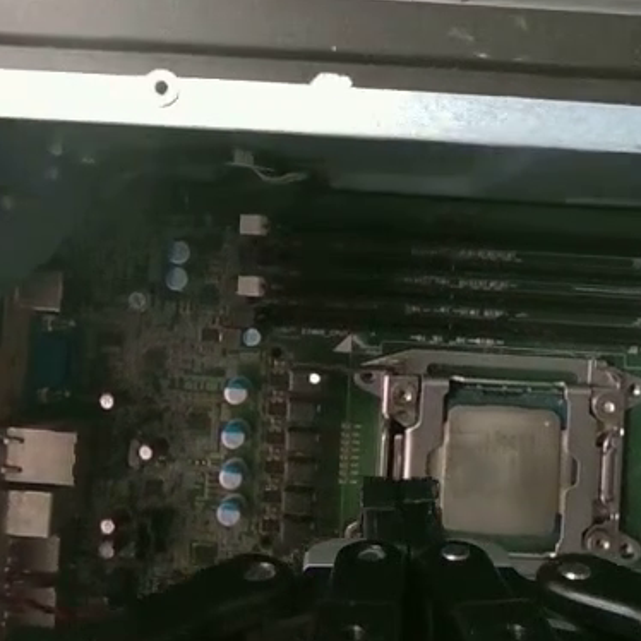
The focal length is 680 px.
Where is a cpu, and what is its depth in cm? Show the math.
Location: (499, 451)
Opposite edges: (438, 469), (560, 478)
Apparent size = sqrt((560 - 438)^2 + (478 - 469)^2) = 122 px
Actual size: about 4.1 cm
Distance from the camera = focal length * actual size / apparent size = 680 * 4.1 / 122 = 22.9 cm
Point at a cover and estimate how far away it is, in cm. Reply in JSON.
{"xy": [600, 460], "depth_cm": 23.1}
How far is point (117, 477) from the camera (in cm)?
23.7
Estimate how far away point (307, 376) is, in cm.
23.3
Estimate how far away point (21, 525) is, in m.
0.209
